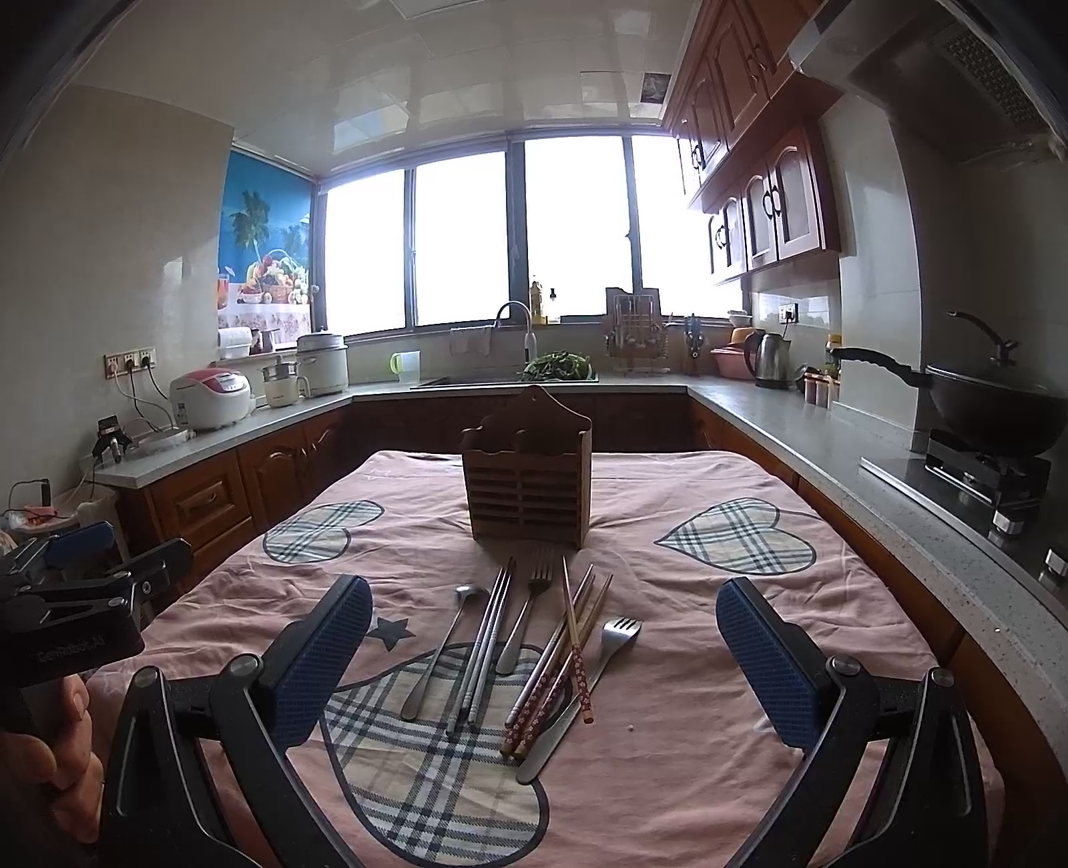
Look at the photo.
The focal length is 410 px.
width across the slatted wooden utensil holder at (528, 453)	15 cm
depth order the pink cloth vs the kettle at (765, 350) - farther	the kettle
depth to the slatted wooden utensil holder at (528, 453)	47 cm
